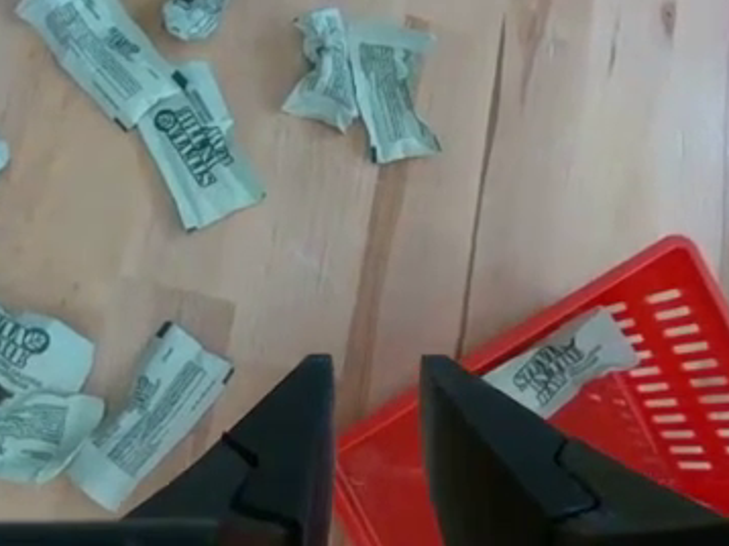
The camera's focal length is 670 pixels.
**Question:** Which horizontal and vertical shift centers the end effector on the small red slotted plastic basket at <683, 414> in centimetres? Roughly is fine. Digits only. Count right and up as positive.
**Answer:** 13, -8

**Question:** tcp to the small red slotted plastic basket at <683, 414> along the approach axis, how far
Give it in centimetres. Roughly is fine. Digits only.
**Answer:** 12

